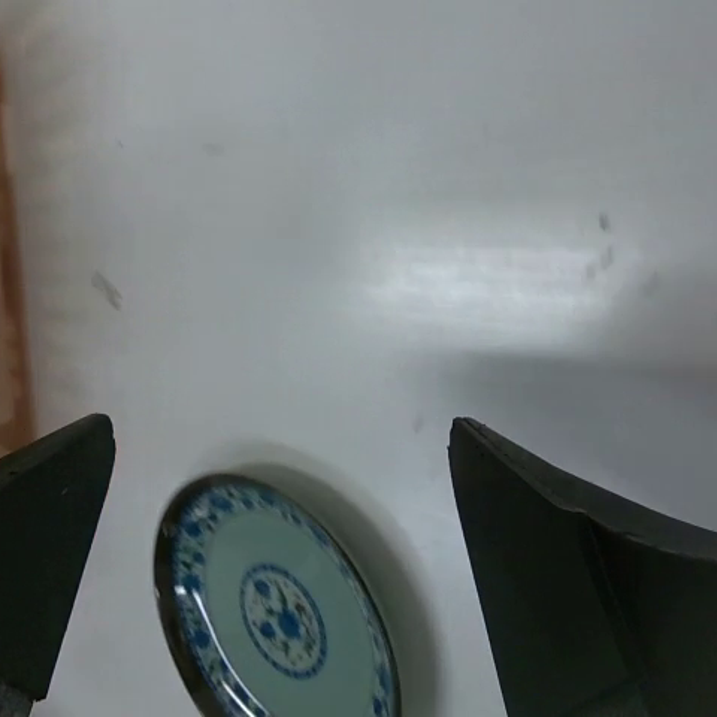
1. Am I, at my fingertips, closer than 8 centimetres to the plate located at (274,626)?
nope
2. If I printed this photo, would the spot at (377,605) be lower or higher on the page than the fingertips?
lower
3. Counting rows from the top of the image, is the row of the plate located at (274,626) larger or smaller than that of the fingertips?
larger
